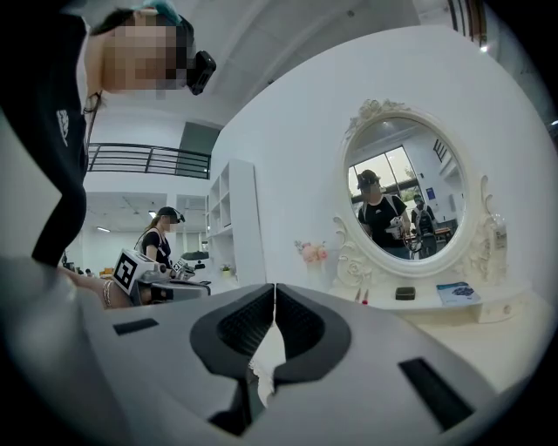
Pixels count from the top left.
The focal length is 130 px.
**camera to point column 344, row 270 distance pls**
Estimated at 51.2 cm.

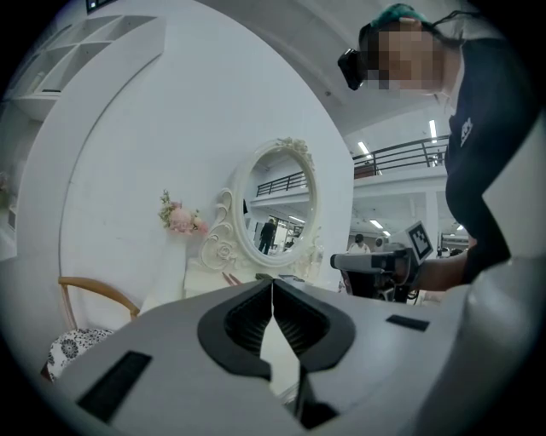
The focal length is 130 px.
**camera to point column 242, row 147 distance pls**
Estimated at 53.9 cm.

